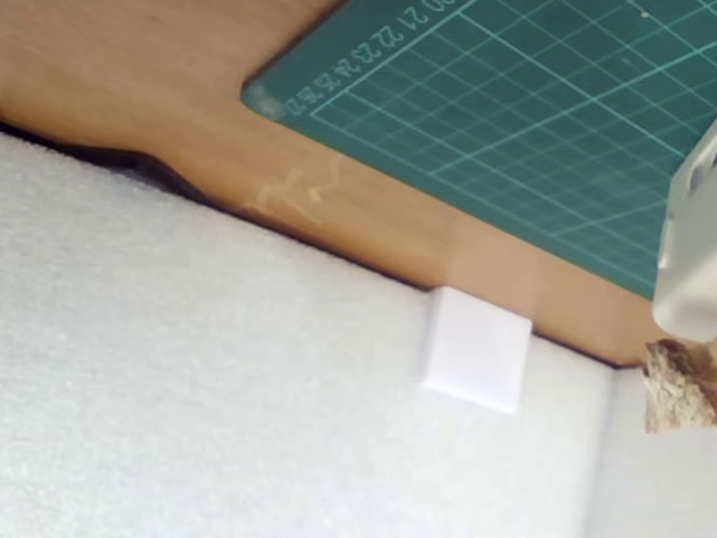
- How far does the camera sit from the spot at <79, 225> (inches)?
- about 17.8 inches
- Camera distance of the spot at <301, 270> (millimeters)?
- about 505 millimeters
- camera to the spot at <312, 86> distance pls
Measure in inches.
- about 13.3 inches
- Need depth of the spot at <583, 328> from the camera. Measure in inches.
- about 21.7 inches
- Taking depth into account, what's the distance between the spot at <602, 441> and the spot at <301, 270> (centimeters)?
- about 26.5 centimeters
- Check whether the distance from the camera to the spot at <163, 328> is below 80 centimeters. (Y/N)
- Y
